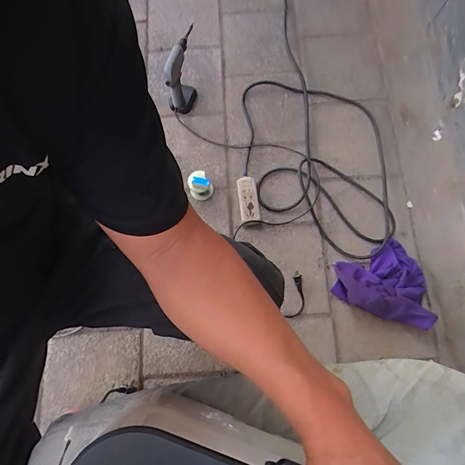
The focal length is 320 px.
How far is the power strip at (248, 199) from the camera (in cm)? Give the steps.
Edge pixels: (245, 176), (251, 221)
Real size ≈ 12.8 cm
Size in pixels = √((251 − 245)² + (221 − 176)²) = 45 px
Distance = focal length × real size / size in pixels = 320 × 12.8 / 45 = 91.0 cm
